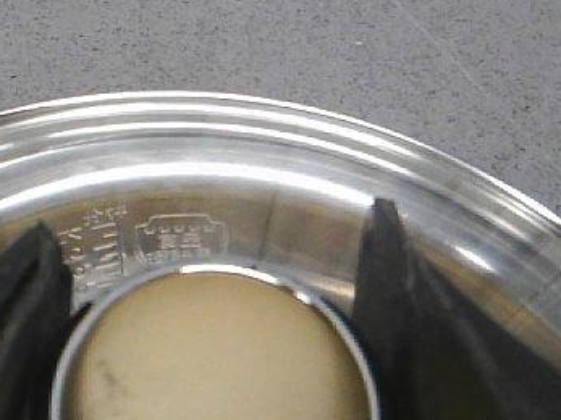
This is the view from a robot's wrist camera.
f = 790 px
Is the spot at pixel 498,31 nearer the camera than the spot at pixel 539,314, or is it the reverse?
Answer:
the spot at pixel 539,314
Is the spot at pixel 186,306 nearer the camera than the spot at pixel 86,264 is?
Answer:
yes
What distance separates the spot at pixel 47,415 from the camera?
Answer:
roughly 9.7 cm
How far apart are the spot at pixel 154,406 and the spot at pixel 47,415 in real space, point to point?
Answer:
roughly 1.3 cm
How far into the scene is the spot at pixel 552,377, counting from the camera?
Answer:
roughly 8.6 cm
